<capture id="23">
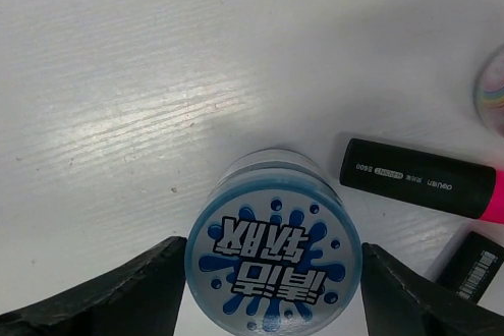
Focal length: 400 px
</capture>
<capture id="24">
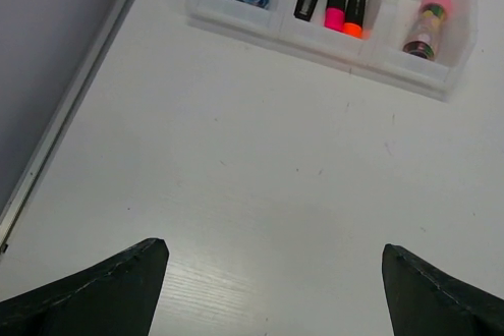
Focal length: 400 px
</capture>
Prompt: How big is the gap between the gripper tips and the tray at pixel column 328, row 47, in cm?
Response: ~42.7 centimeters.

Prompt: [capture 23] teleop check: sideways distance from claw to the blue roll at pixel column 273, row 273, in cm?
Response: Right by 0.1 centimeters.

